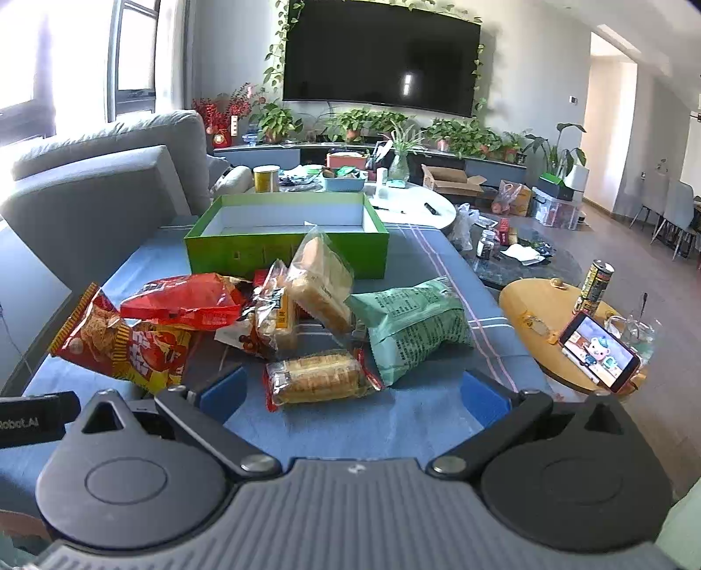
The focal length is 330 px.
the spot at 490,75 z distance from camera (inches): 84.3
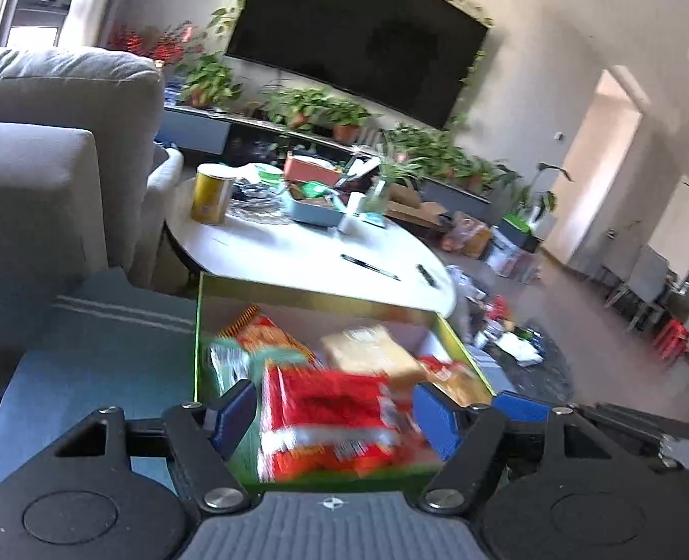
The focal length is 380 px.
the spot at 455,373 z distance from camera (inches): 11.0
